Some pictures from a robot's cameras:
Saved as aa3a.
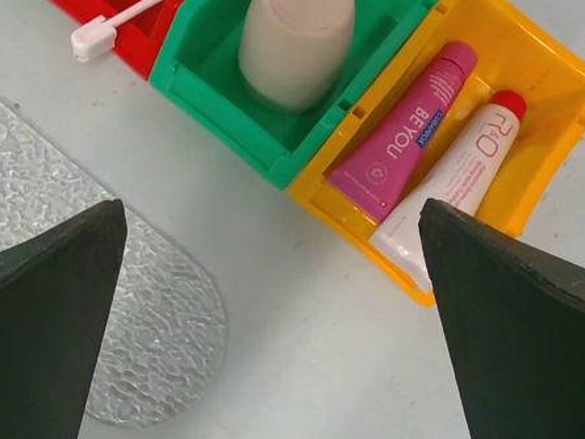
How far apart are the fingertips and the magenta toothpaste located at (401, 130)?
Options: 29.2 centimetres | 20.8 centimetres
20.8 centimetres

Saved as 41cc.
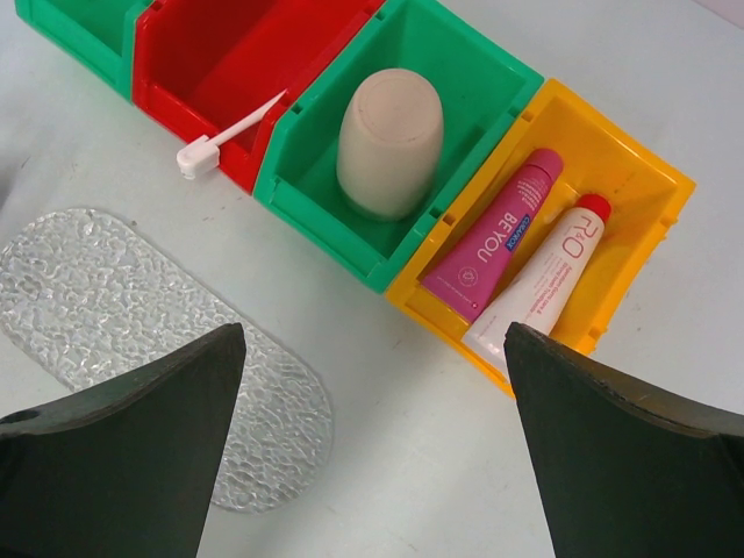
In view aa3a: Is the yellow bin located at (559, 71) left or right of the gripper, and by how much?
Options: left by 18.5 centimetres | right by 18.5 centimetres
right by 18.5 centimetres

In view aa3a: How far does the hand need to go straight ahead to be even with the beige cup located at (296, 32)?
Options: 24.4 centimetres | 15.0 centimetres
15.0 centimetres

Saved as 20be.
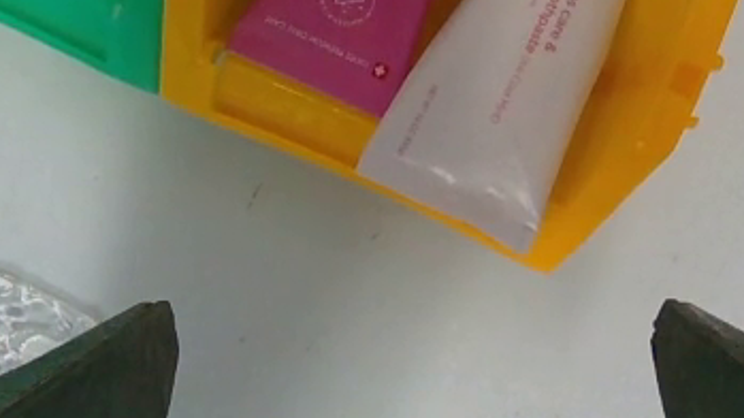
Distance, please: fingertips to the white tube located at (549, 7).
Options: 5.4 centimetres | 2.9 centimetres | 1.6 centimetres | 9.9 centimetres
9.9 centimetres

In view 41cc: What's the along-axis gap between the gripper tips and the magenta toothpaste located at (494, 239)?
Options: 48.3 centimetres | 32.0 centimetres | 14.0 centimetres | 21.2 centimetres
14.0 centimetres

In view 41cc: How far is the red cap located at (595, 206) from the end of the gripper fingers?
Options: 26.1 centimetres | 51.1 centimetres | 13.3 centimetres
26.1 centimetres

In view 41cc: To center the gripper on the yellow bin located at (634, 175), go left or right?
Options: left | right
right

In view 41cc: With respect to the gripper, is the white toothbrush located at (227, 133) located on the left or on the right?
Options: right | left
left

